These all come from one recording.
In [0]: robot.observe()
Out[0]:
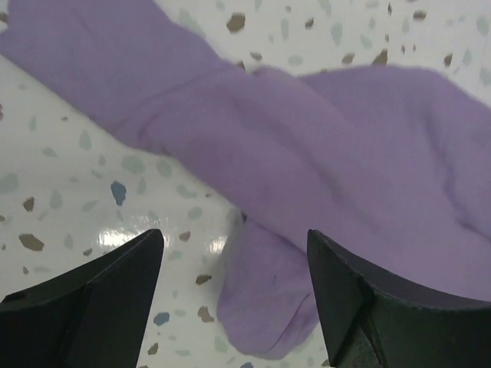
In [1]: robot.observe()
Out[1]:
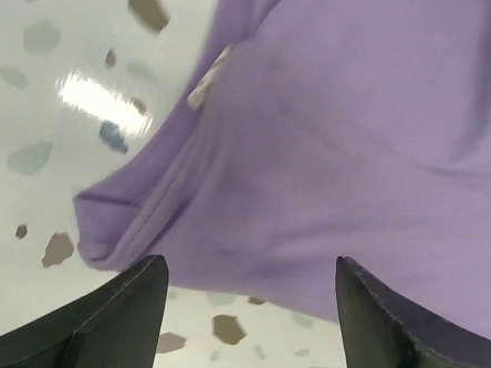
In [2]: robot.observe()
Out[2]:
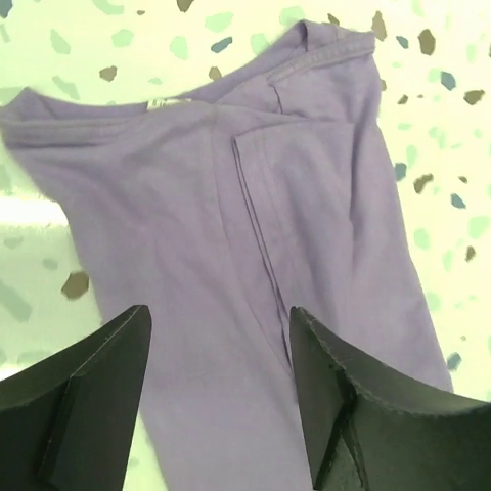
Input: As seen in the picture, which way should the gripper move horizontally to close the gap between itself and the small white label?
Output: left
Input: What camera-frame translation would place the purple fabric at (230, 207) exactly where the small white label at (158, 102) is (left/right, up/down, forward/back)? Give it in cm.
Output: left 4.5 cm, then up 6.4 cm, then back 1.5 cm
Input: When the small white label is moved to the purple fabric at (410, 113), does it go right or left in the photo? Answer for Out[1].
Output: right
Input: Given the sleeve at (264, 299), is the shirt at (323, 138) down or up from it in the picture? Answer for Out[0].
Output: up
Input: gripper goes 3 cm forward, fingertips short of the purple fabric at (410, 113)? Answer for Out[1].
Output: yes
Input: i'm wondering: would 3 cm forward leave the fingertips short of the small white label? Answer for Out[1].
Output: yes
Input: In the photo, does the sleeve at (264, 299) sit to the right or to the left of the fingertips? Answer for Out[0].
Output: right
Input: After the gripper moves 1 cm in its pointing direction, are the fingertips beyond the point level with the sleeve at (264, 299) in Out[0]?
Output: no
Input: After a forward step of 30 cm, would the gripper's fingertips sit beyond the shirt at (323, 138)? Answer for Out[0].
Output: yes
